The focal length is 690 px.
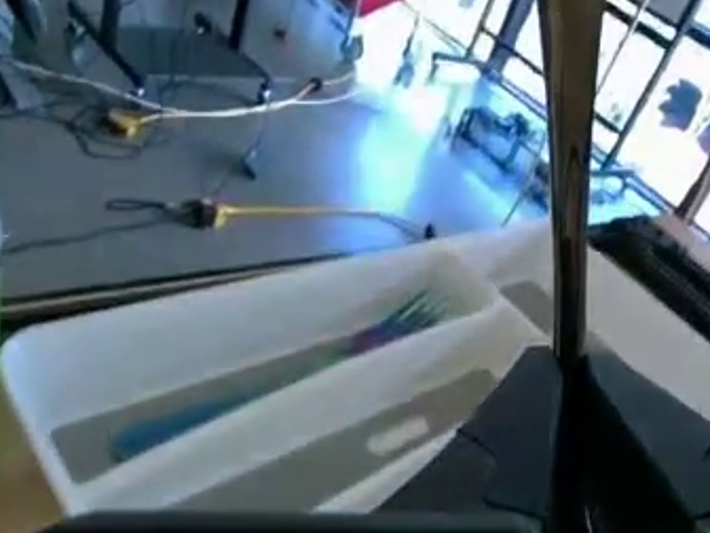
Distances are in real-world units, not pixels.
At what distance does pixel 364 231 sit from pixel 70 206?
90.9cm

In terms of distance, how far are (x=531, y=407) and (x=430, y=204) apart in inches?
108.51

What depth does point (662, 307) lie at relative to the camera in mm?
470

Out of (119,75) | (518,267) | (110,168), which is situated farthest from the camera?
(119,75)

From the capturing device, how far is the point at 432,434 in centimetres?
37.6

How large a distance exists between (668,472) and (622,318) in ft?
1.516

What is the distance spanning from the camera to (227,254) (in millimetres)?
2135

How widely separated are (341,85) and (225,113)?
2.639 feet

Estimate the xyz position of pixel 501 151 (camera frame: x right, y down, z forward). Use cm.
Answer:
(74.7, -58.4, 339.9)

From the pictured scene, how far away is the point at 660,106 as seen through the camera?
125.72 inches

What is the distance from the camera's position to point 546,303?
0.519 m

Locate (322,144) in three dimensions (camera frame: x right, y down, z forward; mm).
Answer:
(-120, -498, 2888)

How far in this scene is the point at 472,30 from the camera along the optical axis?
3.711 metres

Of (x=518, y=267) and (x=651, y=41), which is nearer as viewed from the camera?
(x=518, y=267)

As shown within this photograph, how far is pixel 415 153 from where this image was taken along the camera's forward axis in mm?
3136

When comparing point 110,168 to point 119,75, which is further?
point 119,75

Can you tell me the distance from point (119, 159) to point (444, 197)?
4.099 ft

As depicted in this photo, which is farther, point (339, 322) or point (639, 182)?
point (639, 182)

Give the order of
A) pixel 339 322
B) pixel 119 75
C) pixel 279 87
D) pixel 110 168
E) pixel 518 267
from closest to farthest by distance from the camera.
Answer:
pixel 339 322 → pixel 518 267 → pixel 110 168 → pixel 119 75 → pixel 279 87

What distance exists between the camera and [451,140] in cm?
337.7

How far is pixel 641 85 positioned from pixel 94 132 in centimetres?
243.0

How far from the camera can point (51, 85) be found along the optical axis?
2.536 m

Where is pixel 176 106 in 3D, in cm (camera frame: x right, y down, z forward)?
(-63.2, -58.3, 266.6)
